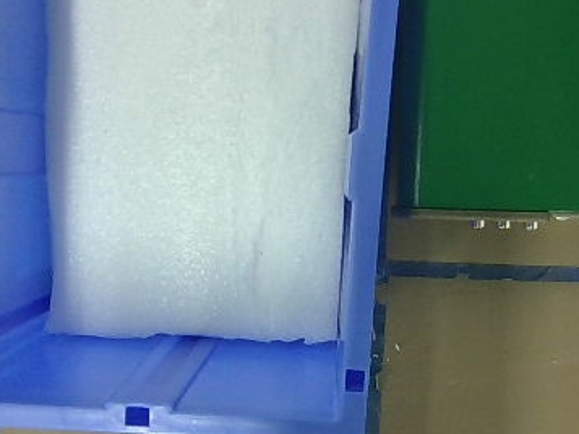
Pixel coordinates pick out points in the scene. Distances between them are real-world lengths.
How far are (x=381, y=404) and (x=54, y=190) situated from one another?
233 mm

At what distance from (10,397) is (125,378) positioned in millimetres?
53

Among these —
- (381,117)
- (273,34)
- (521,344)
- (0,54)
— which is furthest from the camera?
(521,344)

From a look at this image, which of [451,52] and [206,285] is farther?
[206,285]

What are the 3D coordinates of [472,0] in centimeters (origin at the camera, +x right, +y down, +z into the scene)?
(9.2, -10.8, 37.7)

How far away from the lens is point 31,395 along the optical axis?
34.9cm

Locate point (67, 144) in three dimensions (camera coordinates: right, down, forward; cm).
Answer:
(-12.2, -3.9, 43.3)

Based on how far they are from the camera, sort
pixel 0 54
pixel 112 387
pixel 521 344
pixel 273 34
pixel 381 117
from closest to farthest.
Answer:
pixel 381 117 < pixel 112 387 < pixel 0 54 < pixel 273 34 < pixel 521 344

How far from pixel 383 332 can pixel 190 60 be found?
0.649 ft

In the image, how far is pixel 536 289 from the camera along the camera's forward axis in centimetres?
45.8

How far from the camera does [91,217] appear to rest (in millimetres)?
435

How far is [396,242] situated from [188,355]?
0.143 meters

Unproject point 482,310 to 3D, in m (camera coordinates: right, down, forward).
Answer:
(0.121, 0.058, 0.461)

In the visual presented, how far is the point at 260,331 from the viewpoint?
0.436m

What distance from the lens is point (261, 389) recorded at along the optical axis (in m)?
0.369

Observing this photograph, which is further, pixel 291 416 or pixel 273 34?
pixel 273 34

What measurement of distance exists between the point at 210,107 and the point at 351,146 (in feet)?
0.410

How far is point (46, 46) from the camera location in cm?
43.5

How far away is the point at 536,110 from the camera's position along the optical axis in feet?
1.242

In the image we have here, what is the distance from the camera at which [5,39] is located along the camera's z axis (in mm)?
394

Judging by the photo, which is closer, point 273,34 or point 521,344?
point 273,34

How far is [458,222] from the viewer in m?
0.458

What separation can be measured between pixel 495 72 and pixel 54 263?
263 mm
